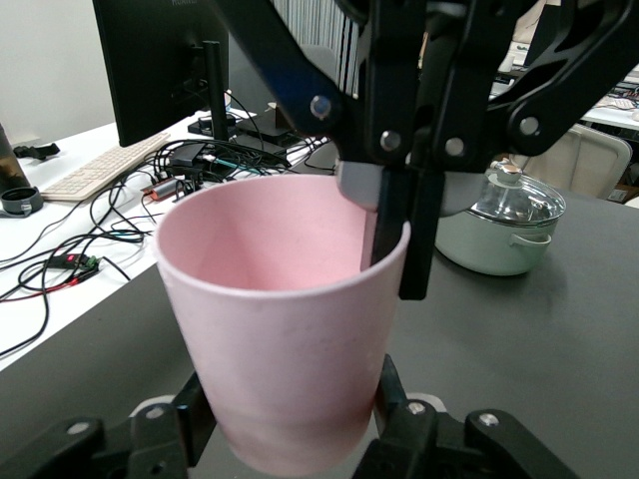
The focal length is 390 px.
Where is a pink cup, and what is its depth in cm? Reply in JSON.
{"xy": [284, 324], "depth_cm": 8.2}
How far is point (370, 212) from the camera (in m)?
0.118
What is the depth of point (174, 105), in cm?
94.8
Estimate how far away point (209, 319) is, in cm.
8.6
